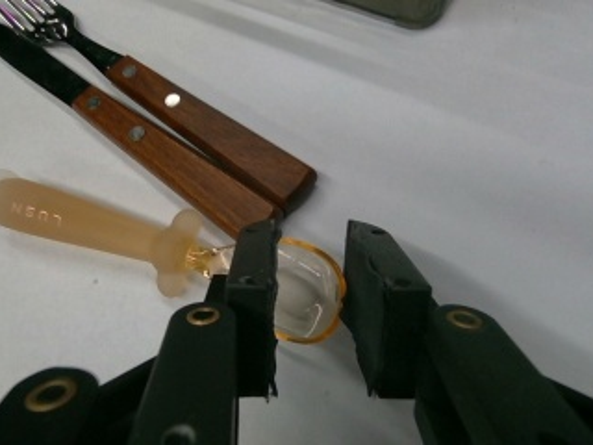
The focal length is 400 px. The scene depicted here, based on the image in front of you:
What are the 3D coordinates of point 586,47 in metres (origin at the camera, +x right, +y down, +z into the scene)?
(0.100, -0.061, 0.146)

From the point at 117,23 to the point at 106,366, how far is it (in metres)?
0.151

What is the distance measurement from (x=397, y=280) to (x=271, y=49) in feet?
0.407

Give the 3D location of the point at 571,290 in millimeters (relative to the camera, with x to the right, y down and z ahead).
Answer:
(76, 19, 116)

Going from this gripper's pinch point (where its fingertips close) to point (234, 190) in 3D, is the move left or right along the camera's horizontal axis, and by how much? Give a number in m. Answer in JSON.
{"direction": "left", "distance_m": 0.021}

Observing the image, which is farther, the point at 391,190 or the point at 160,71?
the point at 160,71

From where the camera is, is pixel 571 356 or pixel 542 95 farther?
pixel 542 95

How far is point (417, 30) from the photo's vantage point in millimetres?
158

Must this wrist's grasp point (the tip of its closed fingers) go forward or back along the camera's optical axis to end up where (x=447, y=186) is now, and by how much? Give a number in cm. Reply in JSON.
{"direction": "forward", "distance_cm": 1.9}

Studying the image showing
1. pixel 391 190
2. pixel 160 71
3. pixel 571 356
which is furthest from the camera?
pixel 160 71

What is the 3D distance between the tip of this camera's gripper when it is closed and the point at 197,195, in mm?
41

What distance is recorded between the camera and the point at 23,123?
0.528 ft

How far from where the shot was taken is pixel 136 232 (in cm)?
12.9

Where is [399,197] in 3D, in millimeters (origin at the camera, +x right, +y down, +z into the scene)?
(33, -8, 132)

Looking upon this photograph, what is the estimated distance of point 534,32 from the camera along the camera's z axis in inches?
5.97

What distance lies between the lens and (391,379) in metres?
0.075

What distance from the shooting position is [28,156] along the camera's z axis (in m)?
0.154

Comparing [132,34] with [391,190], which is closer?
[391,190]

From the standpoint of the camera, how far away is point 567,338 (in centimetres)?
11.1

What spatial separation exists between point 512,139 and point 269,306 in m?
0.107

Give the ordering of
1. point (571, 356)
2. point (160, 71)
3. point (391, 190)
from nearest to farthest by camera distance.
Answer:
1. point (571, 356)
2. point (391, 190)
3. point (160, 71)

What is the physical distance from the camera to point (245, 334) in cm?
7.2

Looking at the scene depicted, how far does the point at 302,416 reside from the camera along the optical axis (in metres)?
0.107

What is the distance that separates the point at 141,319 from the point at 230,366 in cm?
7.6

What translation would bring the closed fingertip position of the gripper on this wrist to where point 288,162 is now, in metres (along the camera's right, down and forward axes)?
(-0.004, -0.026, 0.018)

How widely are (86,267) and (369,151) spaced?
4.09 inches

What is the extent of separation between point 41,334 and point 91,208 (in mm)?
43
